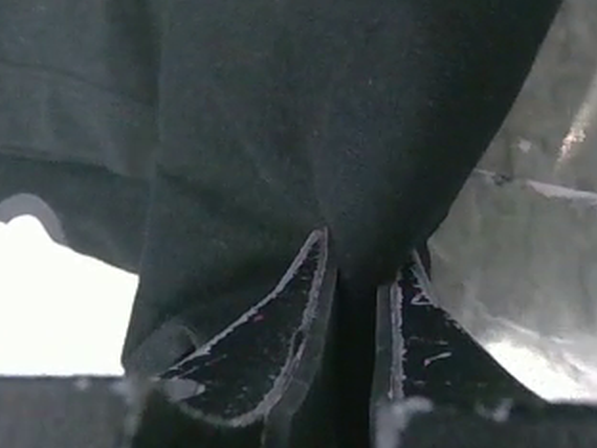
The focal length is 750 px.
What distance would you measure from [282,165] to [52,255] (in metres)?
0.106

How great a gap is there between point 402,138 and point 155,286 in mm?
66

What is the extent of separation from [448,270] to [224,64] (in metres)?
0.070

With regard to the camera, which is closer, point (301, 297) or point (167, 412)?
point (167, 412)

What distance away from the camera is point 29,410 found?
36mm

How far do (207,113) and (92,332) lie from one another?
3.77 inches

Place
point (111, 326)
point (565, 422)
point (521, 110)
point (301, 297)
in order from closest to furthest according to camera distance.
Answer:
point (565, 422) → point (301, 297) → point (521, 110) → point (111, 326)

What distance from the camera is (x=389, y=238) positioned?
13.5 centimetres

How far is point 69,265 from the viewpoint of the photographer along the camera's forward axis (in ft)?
0.765

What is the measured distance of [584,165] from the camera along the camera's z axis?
15.6 centimetres

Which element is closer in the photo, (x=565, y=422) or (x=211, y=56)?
(x=565, y=422)

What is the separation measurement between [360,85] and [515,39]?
0.107 feet

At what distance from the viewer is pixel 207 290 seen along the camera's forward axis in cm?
16.6

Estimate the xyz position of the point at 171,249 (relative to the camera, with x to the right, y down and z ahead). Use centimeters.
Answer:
(-2.7, 0.5, 16.9)

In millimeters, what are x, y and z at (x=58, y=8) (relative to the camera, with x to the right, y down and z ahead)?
(-65, -59, 211)

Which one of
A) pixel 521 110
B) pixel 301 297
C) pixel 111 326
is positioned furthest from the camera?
pixel 111 326

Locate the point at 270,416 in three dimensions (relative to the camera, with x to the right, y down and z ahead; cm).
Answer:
(-0.2, 1.6, 6.5)

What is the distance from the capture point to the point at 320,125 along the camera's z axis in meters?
0.150

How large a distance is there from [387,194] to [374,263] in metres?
0.013

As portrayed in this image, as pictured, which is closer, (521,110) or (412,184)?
(412,184)

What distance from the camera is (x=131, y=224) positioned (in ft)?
0.695

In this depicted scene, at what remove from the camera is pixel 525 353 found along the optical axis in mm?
170

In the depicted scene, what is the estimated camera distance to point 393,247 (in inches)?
5.29
